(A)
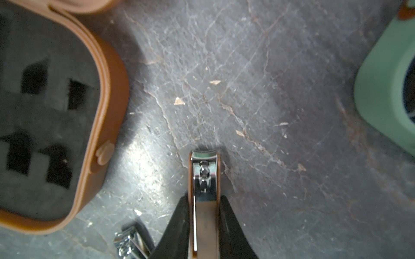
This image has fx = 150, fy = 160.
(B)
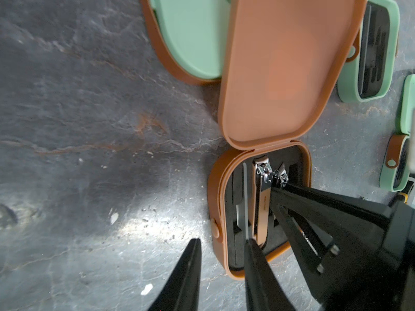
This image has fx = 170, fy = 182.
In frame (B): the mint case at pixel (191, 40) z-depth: 3.4 inches
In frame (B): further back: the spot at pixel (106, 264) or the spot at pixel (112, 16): The spot at pixel (106, 264)
